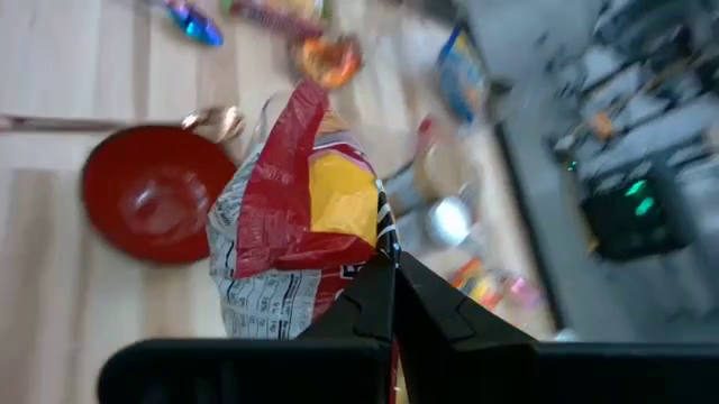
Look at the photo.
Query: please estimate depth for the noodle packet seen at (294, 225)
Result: Roughly 11 cm
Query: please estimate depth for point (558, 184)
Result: Roughly 274 cm
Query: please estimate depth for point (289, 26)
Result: Roughly 47 cm
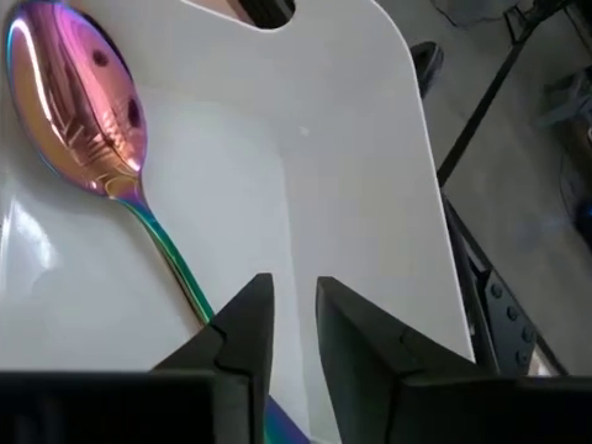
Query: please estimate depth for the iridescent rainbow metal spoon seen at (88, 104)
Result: Roughly 13 cm
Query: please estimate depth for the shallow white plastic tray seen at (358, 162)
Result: Roughly 17 cm
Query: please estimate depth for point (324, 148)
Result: Roughly 18 cm
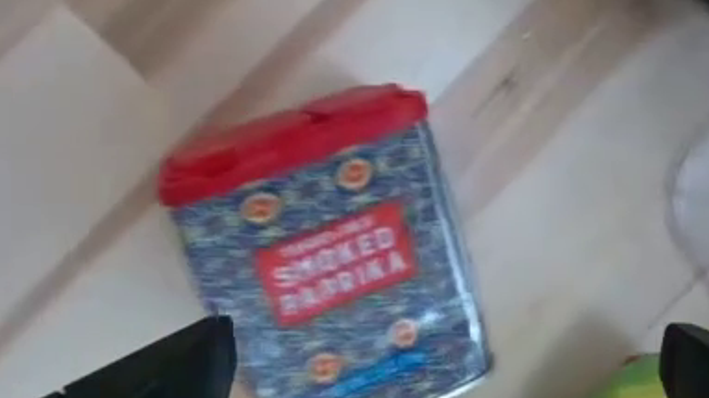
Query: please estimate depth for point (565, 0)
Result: Roughly 20 cm
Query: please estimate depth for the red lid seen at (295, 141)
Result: Roughly 14 cm
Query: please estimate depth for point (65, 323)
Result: Roughly 18 cm
